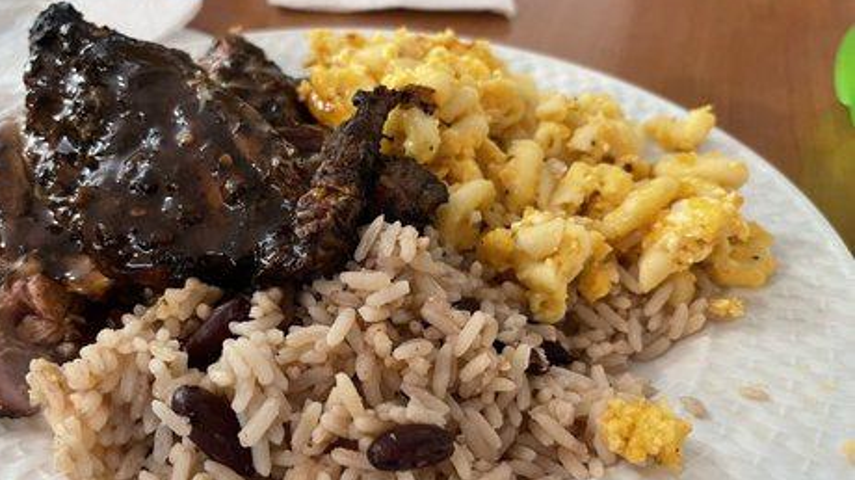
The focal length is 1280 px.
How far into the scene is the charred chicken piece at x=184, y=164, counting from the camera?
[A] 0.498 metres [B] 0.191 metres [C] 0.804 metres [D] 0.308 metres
D
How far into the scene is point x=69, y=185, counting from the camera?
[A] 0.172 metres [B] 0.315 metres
B
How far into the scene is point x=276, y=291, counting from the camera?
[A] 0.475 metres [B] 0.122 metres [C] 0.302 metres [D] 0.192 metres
C
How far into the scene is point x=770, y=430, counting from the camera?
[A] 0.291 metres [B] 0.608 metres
A
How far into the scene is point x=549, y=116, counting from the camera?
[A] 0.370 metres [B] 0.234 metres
A
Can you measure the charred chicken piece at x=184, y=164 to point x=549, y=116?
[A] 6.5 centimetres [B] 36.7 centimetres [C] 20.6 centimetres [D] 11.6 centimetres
D
